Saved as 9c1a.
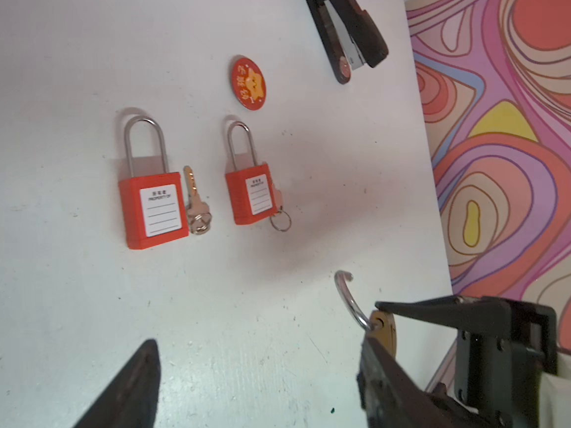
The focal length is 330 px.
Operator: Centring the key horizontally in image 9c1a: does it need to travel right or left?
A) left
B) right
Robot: B
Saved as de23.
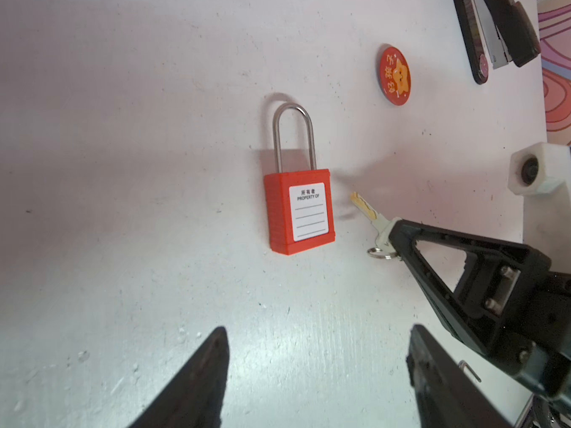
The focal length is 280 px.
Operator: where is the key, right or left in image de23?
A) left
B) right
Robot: B
